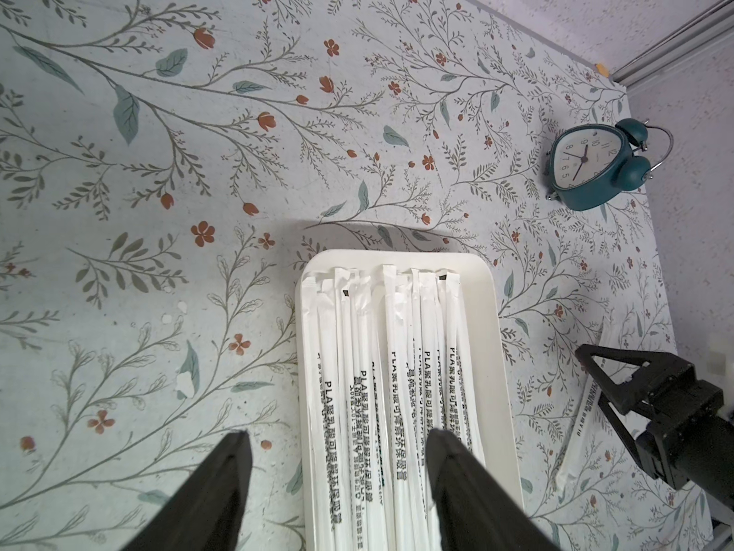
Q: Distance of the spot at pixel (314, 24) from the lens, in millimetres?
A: It's 286 millimetres away.
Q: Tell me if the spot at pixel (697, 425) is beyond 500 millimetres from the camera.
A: no
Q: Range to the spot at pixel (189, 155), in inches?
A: 8.6 inches, roughly.
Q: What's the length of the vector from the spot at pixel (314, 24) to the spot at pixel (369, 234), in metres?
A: 0.194 metres or so.
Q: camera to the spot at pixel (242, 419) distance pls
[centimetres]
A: It's about 20.9 centimetres away.
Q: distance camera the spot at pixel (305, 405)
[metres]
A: Somewhere near 0.216 metres.
